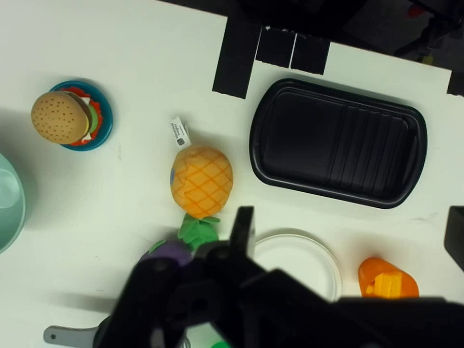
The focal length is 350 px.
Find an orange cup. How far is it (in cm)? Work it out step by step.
Location: (371, 268)
Edge pixels: (358, 277), (412, 277)
Apparent size = 412 − 358 = 54 px
Physical size ≈ 7.7 cm
Depth = focal length × physical size / apparent size = 350 × 7.7 / 54 = 49.9 cm
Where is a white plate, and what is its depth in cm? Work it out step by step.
Location: (301, 259)
Edge pixels: (261, 238), (340, 277)
Apparent size = √((340 − 261)² + (277 − 238)²) = 88 px
Physical size ≈ 14.2 cm
Depth = focal length × physical size / apparent size = 350 × 14.2 / 88 = 56.5 cm
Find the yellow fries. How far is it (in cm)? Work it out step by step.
Location: (388, 285)
Edge pixels: (357, 278), (413, 278)
Apparent size = 413 − 357 = 56 px
Physical size ≈ 7.9 cm
Depth = focal length × physical size / apparent size = 350 × 7.9 / 56 = 49.4 cm
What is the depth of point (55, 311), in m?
0.561
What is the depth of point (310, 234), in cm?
55.9
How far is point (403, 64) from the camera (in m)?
0.527
